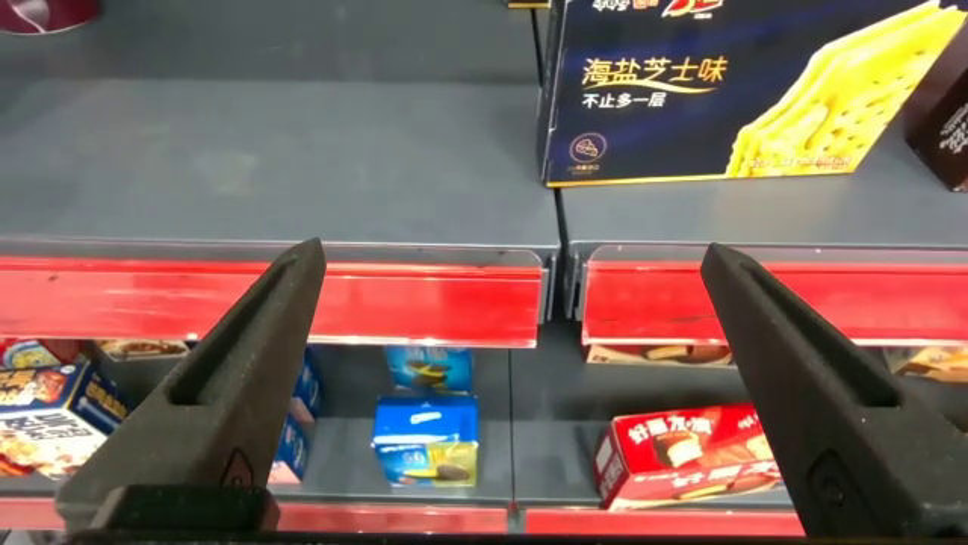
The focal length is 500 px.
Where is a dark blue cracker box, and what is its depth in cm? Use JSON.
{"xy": [425, 426], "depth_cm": 45.6}
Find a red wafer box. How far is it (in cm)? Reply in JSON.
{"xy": [684, 454], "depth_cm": 45.0}
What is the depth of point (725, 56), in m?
0.191
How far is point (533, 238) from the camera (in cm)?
22.2
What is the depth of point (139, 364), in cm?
61.2
